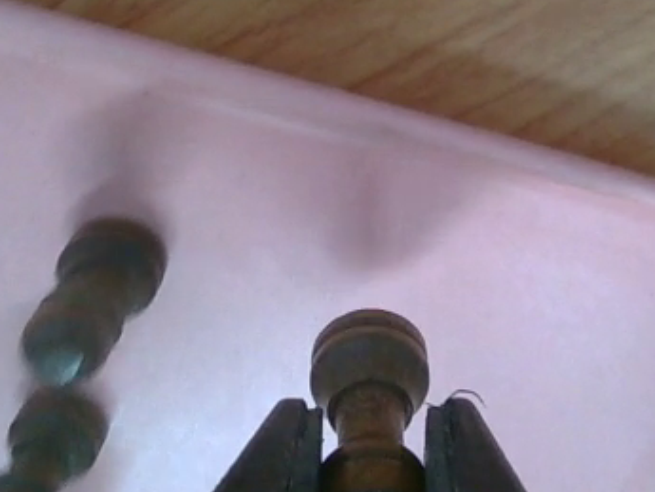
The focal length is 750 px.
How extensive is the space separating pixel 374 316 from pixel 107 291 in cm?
3.8

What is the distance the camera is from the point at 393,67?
110mm

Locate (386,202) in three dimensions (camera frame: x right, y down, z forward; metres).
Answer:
(0.009, -0.007, 0.117)

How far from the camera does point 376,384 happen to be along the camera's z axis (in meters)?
0.097

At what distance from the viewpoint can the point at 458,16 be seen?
0.106 m

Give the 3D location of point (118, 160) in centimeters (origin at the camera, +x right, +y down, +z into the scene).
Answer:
(-3.2, -1.3, 11.5)

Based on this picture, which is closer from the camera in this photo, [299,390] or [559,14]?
[559,14]

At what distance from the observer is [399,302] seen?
0.125 m

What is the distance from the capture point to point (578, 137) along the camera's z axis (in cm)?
11.3

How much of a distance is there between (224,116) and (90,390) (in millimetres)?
57

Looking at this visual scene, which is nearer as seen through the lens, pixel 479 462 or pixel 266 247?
pixel 479 462

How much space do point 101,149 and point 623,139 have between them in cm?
8.1

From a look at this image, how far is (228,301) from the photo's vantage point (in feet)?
0.413

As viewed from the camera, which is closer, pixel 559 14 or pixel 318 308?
pixel 559 14

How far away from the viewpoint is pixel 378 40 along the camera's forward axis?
0.355 feet

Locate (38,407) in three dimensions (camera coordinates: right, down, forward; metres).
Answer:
(-0.049, 0.027, 0.132)

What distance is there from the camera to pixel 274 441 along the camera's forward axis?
0.081m

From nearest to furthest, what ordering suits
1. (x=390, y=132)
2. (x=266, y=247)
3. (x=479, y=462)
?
(x=479, y=462) < (x=390, y=132) < (x=266, y=247)

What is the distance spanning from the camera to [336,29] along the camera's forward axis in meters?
0.108

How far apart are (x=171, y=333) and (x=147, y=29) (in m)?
0.051

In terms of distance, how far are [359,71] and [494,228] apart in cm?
3.3

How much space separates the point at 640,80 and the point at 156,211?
7.8 cm

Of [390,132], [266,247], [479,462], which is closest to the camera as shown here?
[479,462]
